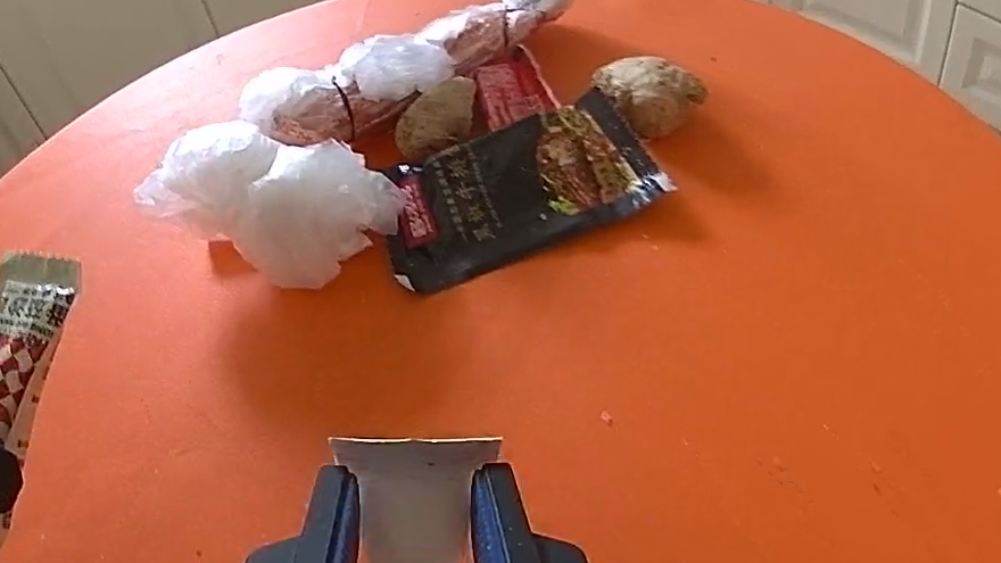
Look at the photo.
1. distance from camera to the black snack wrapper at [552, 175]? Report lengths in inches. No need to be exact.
9 in
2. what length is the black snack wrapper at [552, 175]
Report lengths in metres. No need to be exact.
0.09 m
